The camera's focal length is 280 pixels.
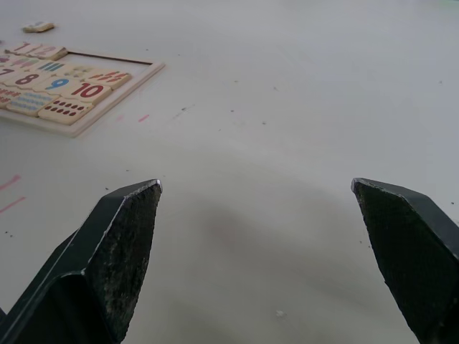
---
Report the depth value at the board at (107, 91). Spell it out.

Nine inches

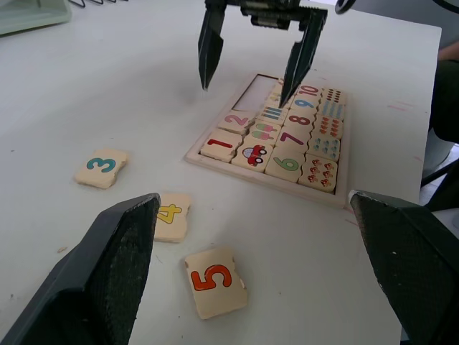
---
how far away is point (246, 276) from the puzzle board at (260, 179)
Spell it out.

Three inches

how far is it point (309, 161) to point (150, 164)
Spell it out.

Five inches

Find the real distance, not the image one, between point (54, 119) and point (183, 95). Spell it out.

Five inches

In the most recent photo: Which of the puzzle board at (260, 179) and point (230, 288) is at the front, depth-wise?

Point (230, 288)

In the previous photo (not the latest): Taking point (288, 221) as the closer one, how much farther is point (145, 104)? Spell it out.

Four inches

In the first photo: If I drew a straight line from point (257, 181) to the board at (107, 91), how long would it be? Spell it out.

Six inches

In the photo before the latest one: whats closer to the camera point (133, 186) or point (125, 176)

Point (133, 186)

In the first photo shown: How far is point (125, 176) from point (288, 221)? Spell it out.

Four inches

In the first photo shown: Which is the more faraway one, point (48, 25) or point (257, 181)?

Point (48, 25)

